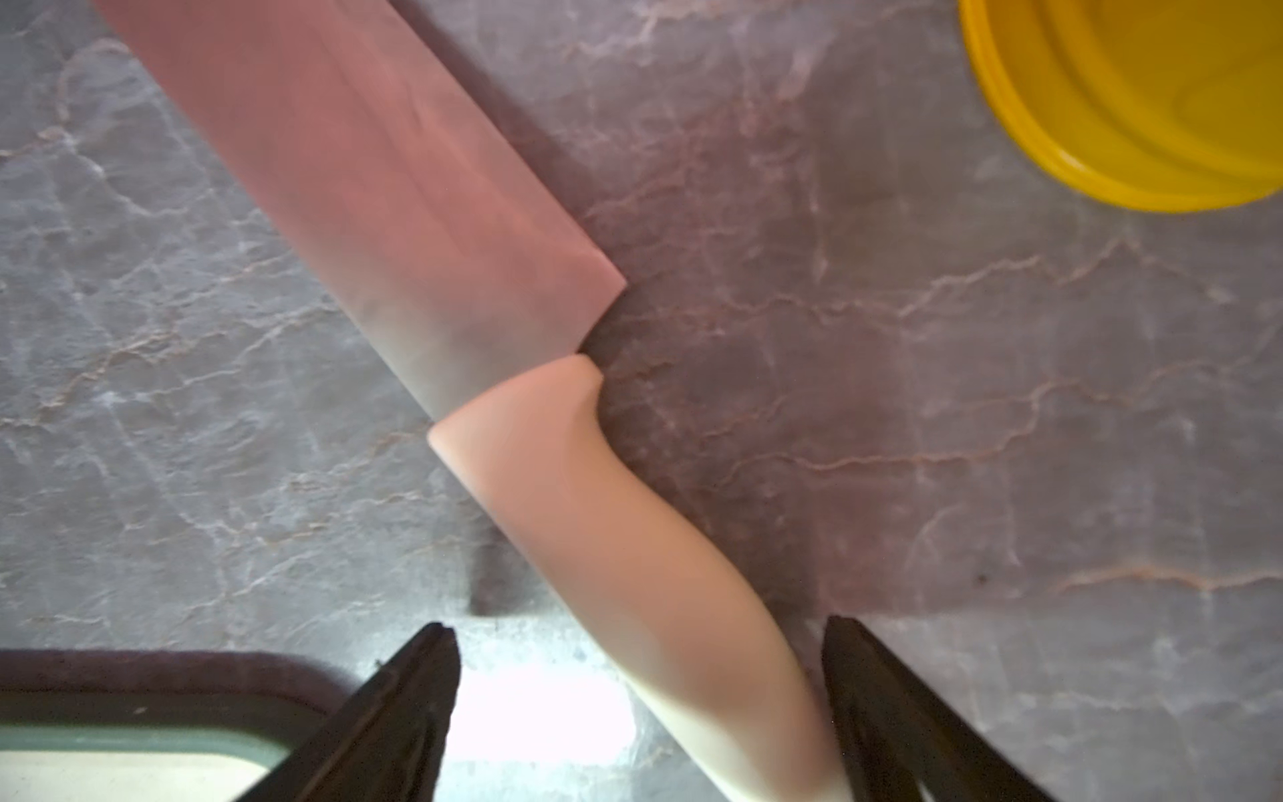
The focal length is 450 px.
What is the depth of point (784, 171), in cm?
9.3
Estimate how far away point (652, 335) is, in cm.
9.7
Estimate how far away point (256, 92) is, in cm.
9.4
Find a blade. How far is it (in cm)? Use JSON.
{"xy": [452, 257], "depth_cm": 9.5}
